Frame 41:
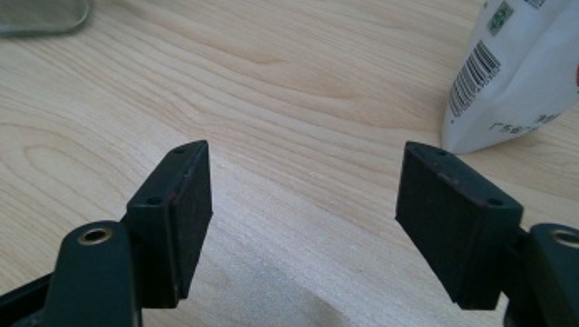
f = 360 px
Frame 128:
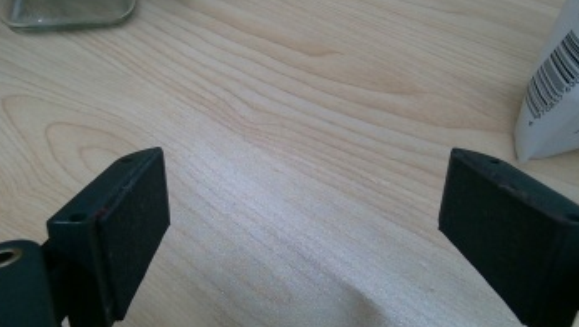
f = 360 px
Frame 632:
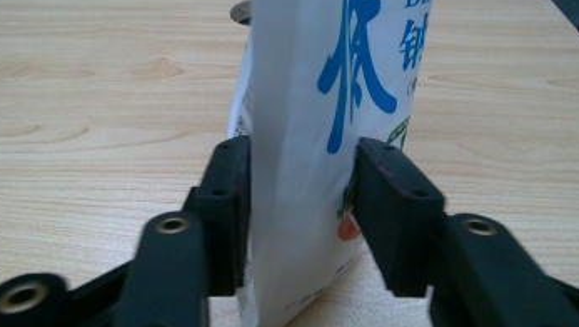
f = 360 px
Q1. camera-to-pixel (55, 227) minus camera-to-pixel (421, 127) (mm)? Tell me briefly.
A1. About -41 millimetres.

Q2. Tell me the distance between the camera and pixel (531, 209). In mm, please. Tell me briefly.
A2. About 181 millimetres from the camera.

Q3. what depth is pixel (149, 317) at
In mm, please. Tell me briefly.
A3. Roughly 49 millimetres from the viewpoint.

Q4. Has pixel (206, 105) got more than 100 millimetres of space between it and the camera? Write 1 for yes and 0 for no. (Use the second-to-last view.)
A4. 1

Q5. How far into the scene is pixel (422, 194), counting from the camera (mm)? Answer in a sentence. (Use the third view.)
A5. It's about 75 millimetres away.

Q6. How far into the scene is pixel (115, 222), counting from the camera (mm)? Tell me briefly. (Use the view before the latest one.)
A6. Close to 67 millimetres.

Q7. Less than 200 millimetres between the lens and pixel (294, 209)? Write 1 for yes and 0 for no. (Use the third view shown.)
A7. 1

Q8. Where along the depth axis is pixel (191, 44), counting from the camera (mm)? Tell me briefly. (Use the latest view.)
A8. Around 281 millimetres.

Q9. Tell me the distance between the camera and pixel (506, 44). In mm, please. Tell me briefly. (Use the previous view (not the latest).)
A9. About 230 millimetres.

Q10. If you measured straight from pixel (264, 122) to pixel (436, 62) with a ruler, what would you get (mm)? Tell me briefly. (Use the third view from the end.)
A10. Best guess: 136 millimetres.

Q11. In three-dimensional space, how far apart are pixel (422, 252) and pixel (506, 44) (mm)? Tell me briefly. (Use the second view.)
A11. Just about 167 millimetres.

